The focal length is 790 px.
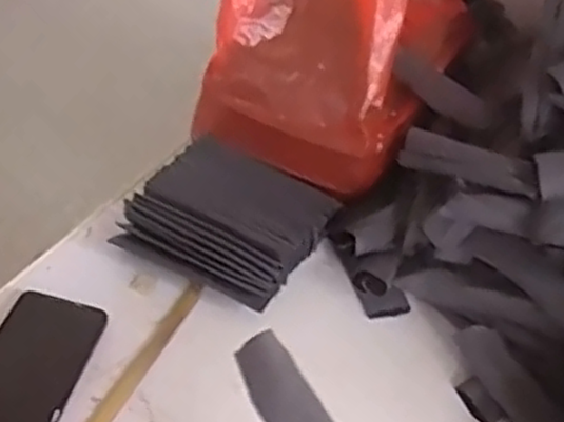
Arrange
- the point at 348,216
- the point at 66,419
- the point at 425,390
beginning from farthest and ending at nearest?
1. the point at 348,216
2. the point at 425,390
3. the point at 66,419

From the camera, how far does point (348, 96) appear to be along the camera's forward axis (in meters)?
0.687

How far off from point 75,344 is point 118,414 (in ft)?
0.235

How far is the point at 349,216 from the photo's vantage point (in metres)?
0.716

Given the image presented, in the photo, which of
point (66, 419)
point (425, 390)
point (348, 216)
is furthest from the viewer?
point (348, 216)

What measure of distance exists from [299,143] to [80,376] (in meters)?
0.290

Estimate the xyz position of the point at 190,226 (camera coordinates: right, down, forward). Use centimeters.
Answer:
(-8.2, 1.4, 70.0)

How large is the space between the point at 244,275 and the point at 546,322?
9.83 inches

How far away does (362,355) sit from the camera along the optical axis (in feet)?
2.165

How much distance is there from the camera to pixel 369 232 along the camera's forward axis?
0.697m

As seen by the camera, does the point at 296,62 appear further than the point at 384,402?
Yes

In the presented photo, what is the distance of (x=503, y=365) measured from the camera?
623 millimetres

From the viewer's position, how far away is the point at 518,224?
631 mm

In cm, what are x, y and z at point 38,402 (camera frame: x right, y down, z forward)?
(-18.3, 14.4, 58.0)

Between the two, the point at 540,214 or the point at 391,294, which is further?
the point at 391,294

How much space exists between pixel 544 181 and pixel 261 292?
24.3 centimetres

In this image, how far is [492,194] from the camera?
638 mm

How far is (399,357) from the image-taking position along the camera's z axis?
26.13 inches

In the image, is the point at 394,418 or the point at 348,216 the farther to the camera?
the point at 348,216

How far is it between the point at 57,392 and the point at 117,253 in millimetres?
152

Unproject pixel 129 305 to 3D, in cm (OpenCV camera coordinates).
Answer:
(-13.1, 8.1, 66.8)

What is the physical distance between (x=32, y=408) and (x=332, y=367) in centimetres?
23.9

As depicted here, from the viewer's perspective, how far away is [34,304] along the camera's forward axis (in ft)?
2.119
